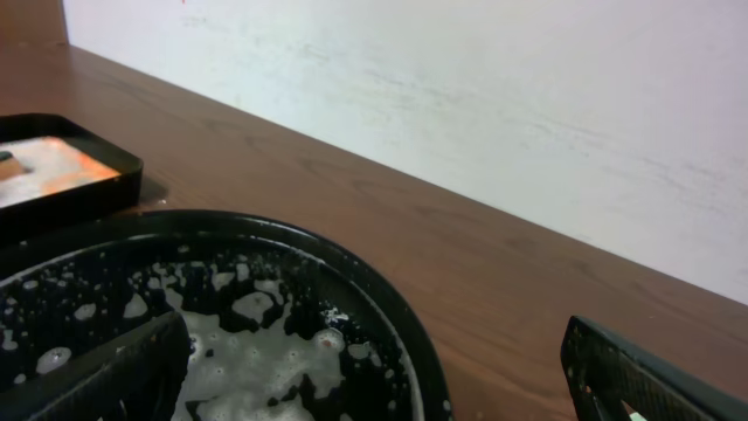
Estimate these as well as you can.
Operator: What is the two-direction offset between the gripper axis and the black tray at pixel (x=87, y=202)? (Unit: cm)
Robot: left by 26.7 cm, down by 7.0 cm
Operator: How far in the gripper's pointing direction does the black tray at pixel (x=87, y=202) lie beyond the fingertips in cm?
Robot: 24.9 cm
